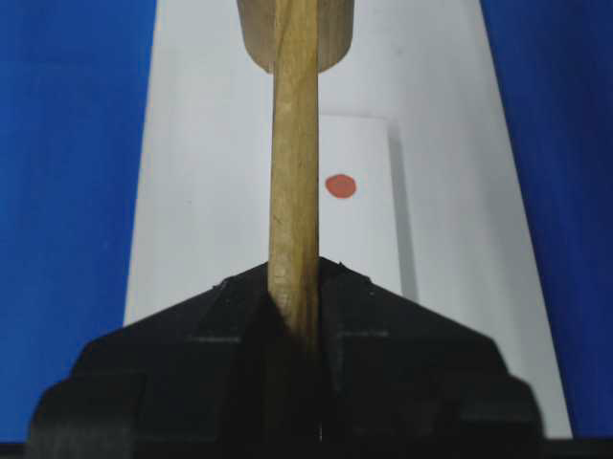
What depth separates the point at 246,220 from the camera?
34.2 centimetres

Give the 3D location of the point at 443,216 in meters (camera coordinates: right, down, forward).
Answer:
(0.080, -0.012, 0.353)

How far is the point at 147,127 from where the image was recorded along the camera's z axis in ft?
1.197

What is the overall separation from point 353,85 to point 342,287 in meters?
0.298

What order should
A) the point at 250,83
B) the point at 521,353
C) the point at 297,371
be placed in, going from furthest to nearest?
1. the point at 250,83
2. the point at 521,353
3. the point at 297,371

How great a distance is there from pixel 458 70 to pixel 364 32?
0.067 m

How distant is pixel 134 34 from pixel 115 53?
0.019 m

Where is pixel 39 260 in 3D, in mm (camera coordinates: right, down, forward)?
(-137, 12, 323)

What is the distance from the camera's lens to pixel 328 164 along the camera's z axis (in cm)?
34.6

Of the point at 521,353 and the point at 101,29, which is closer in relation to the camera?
the point at 521,353

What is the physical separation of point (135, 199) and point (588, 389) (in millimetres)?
259

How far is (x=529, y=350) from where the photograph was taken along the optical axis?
0.321 m

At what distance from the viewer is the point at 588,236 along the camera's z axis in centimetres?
35.6

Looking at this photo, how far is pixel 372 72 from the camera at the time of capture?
0.398 m

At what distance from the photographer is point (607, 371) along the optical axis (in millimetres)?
320

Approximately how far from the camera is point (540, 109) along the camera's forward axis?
1.301 feet

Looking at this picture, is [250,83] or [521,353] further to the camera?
[250,83]

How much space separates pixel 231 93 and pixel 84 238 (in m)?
0.125

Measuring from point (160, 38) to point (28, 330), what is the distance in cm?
19.9

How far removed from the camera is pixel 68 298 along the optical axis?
316 millimetres

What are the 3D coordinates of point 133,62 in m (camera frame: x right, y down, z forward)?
(-0.105, -0.110, 0.388)

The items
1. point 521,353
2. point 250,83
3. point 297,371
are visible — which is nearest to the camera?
point 297,371

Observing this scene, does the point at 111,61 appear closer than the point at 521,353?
No
